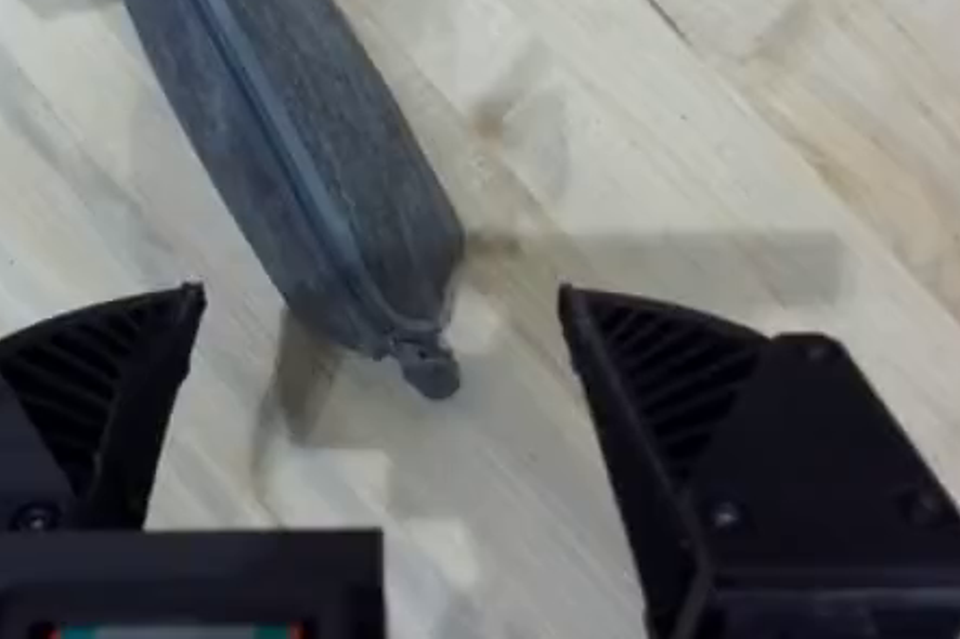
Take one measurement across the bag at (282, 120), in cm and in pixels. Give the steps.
Real size ≈ 7.2 cm
Opposite edges: (206, 164), (374, 70)
Apparent size = √((374 - 206)² + (164 - 70)²) = 193 px
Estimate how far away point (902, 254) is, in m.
0.321
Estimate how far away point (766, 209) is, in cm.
32.8
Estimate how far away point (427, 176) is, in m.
0.310
